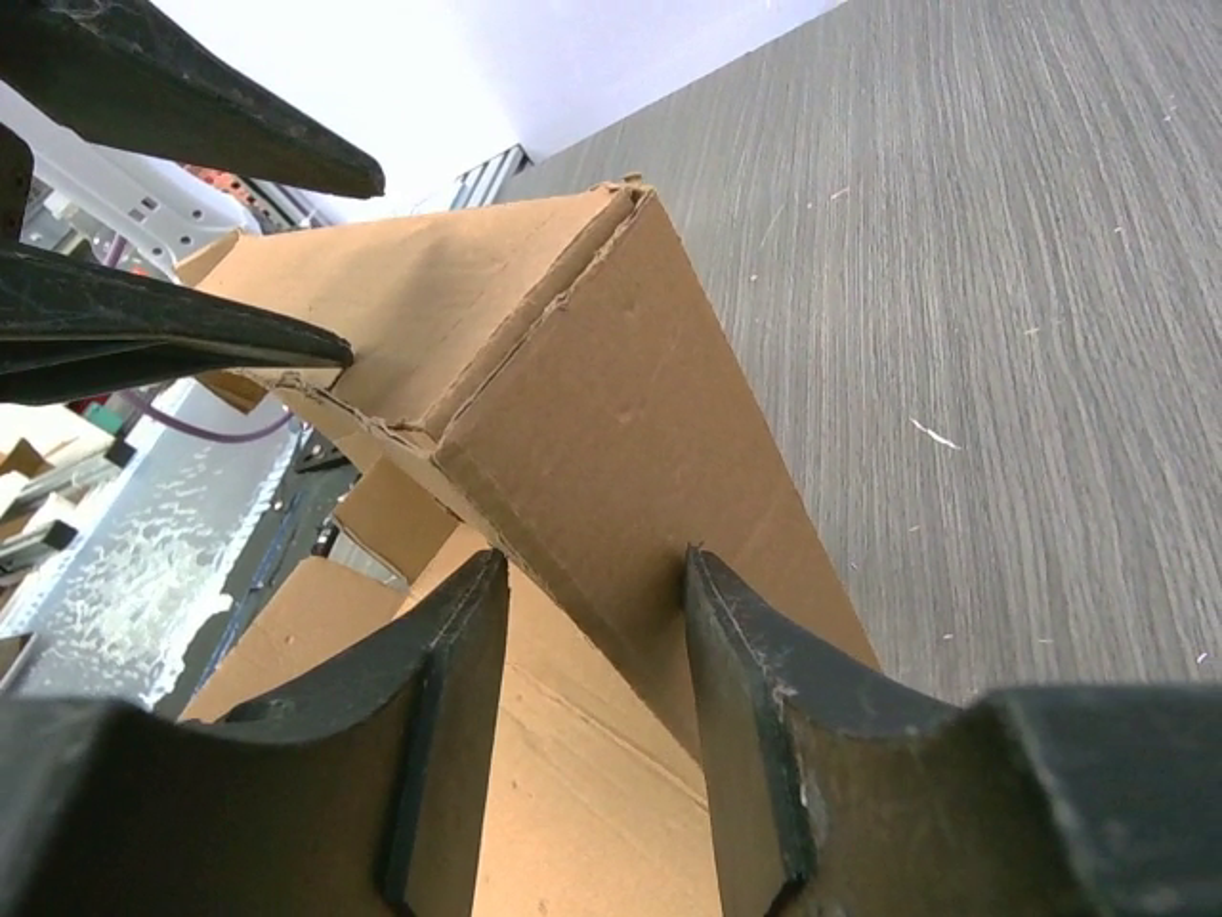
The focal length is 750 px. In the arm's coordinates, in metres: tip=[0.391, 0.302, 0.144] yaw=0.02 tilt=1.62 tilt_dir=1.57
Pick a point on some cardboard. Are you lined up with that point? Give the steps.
Cardboard: at (545, 373)
Where the gripper would land if it went straight down: (589, 557)
Gap right in the picture ≈ 0.015 m (as if seen from straight overhead; perspective puts the point's pixel left of the landing spot)
Gap up in the picture ≈ 0.006 m
Picture right, in the arm's axes = (cos(yaw), sin(yaw)) = (cos(0.02), sin(0.02)) = (1.000, 0.020)
Picture up, in the arm's axes = (-sin(yaw), cos(yaw)) = (-0.020, 1.000)
Move = gap right × picture right + gap up × picture up = 0.015 × (1.000, 0.020) + 0.006 × (-0.020, 1.000) = (0.015, 0.006) m
Goal = tip + move = (0.391, 0.302) + (0.015, 0.006) = (0.406, 0.308) m
Distance to move = √(0.015² + 0.006²) = 0.016 m
Lined up (within 0.02 m)? 0.016 < 0.02, so yes
